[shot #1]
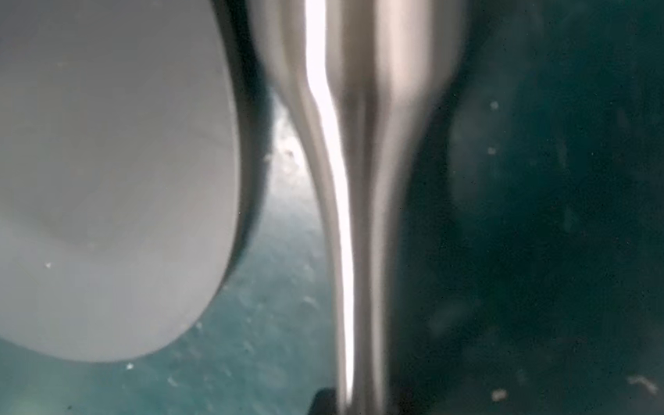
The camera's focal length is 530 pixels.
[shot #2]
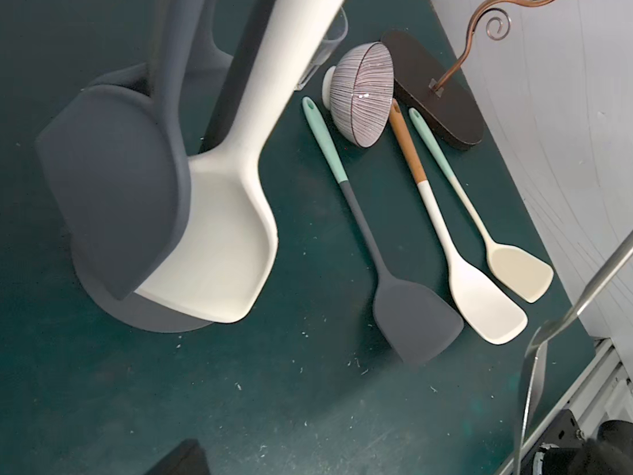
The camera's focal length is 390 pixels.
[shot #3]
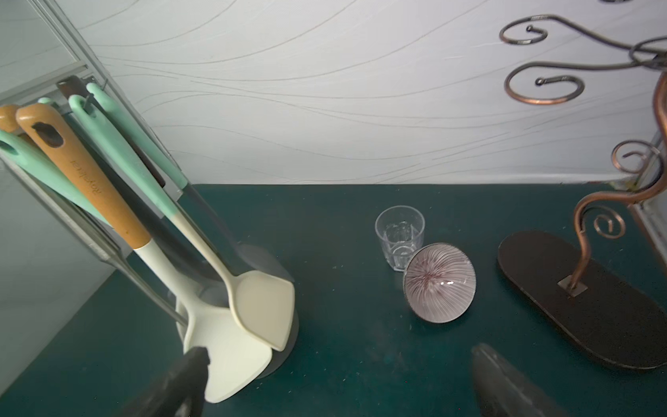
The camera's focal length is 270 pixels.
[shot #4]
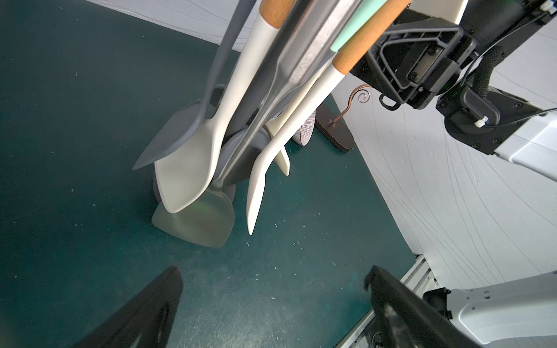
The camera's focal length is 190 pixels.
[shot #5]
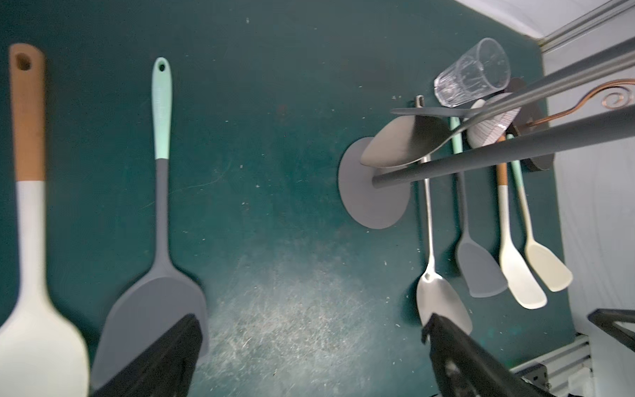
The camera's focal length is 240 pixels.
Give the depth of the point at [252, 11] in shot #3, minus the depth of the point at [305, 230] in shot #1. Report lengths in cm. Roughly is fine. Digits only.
43

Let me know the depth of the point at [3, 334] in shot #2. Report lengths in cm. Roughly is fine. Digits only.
29

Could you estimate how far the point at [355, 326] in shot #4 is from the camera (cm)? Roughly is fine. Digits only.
39

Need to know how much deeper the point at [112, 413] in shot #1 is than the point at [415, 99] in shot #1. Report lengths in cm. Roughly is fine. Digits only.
9

